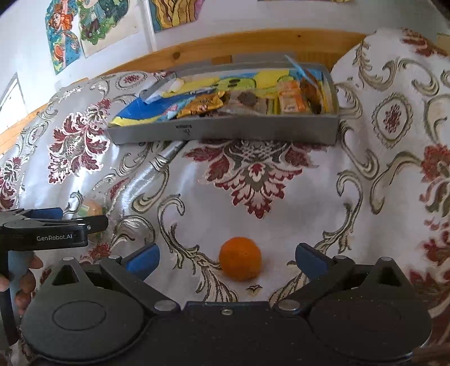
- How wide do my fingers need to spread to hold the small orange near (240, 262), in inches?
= 1.5
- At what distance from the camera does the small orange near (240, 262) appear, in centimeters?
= 16.7
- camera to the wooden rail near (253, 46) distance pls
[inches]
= 14.6
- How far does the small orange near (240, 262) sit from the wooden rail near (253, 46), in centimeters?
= 42.7
